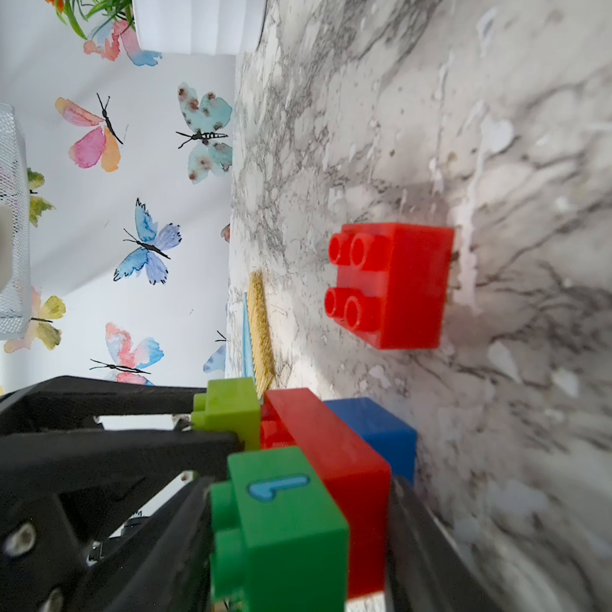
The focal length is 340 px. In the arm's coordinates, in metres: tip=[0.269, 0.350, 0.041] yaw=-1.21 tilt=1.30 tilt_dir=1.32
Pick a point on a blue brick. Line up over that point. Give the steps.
Blue brick: pixel (387, 434)
Spot straight below the gripper: (295, 499)
Offset right in the picture ≈ 0.002 m
Offset up in the picture ≈ 0.014 m
Picture right, in the arm's axes = (cos(yaw), sin(yaw)) = (cos(-1.21), sin(-1.21)) = (0.353, -0.936)
Picture up, in the arm's axes = (-sin(yaw), cos(yaw)) = (0.936, 0.353)
Move = offset right × picture right + offset up × picture up = 0.002 × (0.353, -0.936) + 0.014 × (0.936, 0.353) = (0.014, 0.003) m
New position = tip + move = (0.269, 0.350) + (0.014, 0.003) = (0.283, 0.353) m
Distance to move = √(0.014² + 0.003²) = 0.014 m
Lined up before the move (within 0.02 m)? 0.014 < 0.02, so yes
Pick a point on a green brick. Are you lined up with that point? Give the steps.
Green brick: pixel (278, 564)
Spot straight below the gripper: (295, 499)
Offset right in the picture ≈ 0.032 m, ignoring height (the point only appears left of the landing spot because of the viewpoint)
Offset up in the picture ≈ 0.003 m
Picture right, in the arm's axes = (cos(yaw), sin(yaw)) = (cos(-1.21), sin(-1.21)) = (0.353, -0.936)
Picture up, in the arm's axes = (-sin(yaw), cos(yaw)) = (0.936, 0.353)
Move = offset right × picture right + offset up × picture up = 0.032 × (0.353, -0.936) + 0.003 × (0.936, 0.353) = (0.014, -0.029) m
New position = tip + move = (0.269, 0.350) + (0.014, -0.029) = (0.283, 0.321) m
Distance to move = √(0.014² + (-0.029)²) = 0.032 m
Lined up (within 0.02 m)? 0.032 ≥ 0.02, so no
